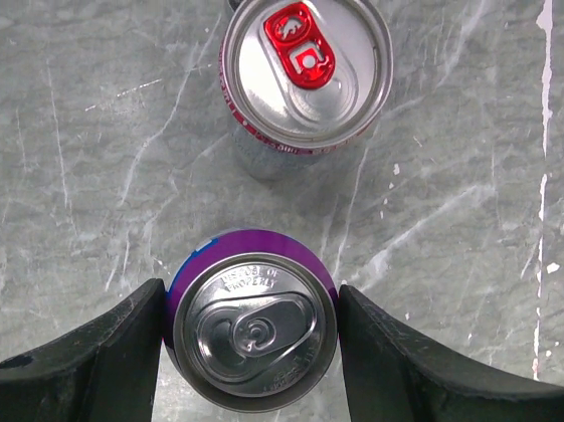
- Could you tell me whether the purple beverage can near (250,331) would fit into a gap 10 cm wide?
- Yes.
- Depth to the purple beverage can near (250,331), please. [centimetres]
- 12.6 cm.
